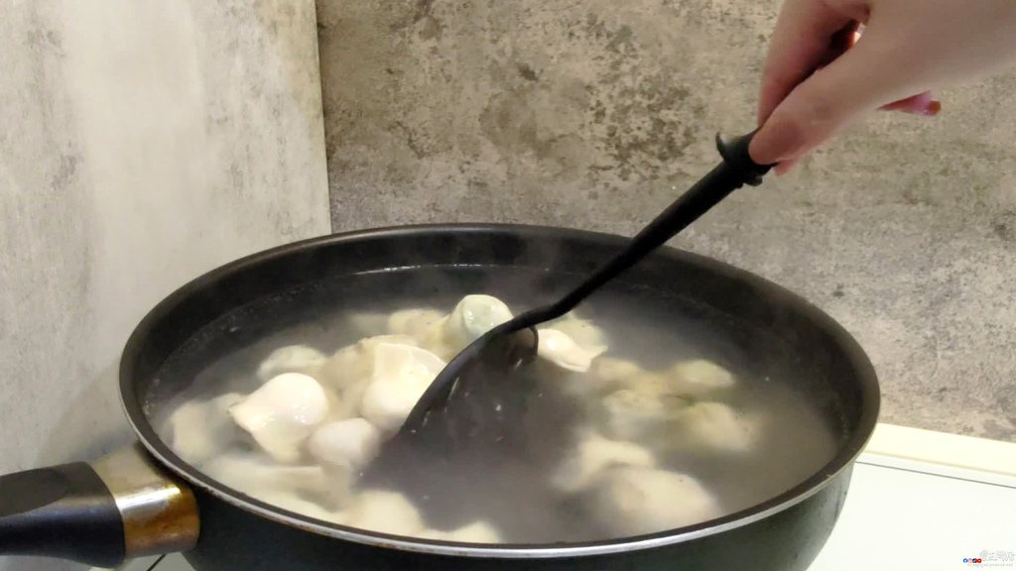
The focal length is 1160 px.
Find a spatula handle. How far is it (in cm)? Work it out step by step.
Location: (680, 214)
Edges: (554, 312), (753, 135)
Apparent size = √((753 − 554)² + (312 − 135)²) = 266 px
Actual size ≈ 10.0 cm
Distance = focal length × actual size / apparent size = 1160 × 10.0 / 266 = 43.6 cm
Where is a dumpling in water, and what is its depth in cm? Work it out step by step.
Location: (649, 501)
Edges: (588, 500), (718, 504)
Apparent size = √((718 − 588)² + (504 − 500)²) = 130 px
Actual size ≈ 4.9 cm
Distance = focal length × actual size / apparent size = 1160 × 4.9 / 130 = 43.7 cm
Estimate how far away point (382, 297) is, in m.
0.604
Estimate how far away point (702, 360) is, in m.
0.548
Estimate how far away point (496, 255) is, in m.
0.624
